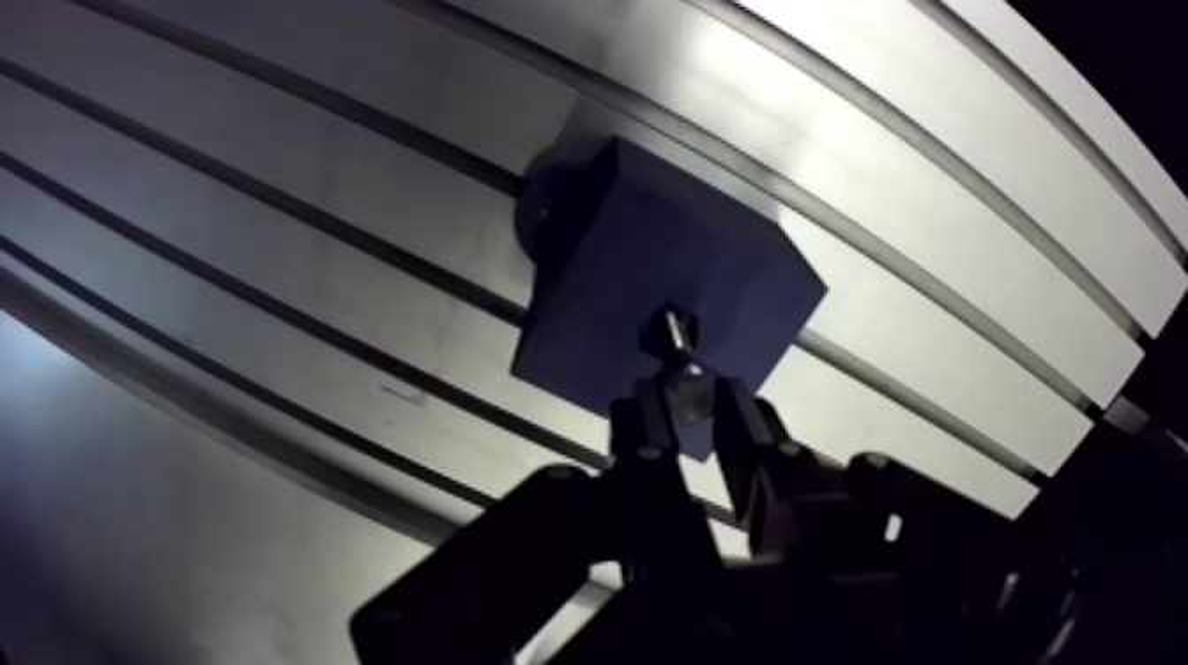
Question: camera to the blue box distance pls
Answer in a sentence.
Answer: It's about 196 mm away.

